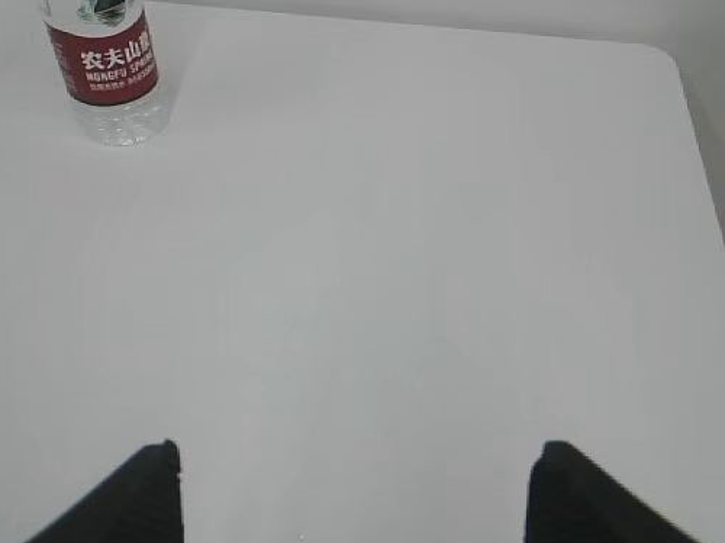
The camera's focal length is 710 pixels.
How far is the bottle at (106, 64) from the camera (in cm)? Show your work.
Physical size ≈ 5.9 cm
Endpoints: (64, 76), (152, 53)
Size in the image = sqrt((152 - 64)^2 + (76 - 53)^2) = 91 px
Distance from the camera = focal length * physical size / size in the image = 710 * 5.9 / 91 = 46.0 cm
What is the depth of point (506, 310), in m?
0.425
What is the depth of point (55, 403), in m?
0.380
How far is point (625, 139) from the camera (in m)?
0.524
